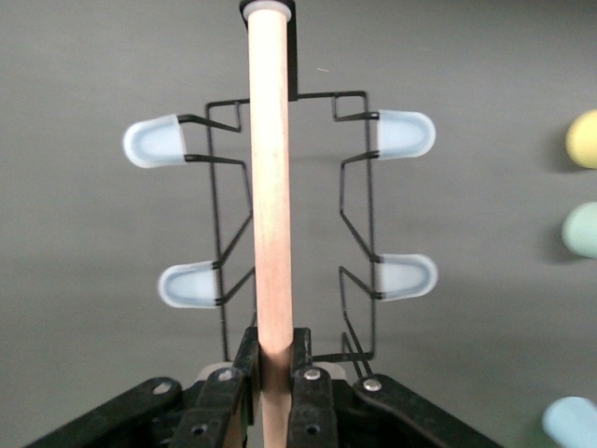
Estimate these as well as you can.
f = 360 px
Query: Compute the depth of the spot at (354, 198) in camera coordinates.
Result: 48.2 cm
Query: Between the spot at (376, 203) and the pale blue-tipped prongs at (154, 141), which is further from where the shot was taken? (Use "n/a" if it's out of view.)
Result: the spot at (376, 203)
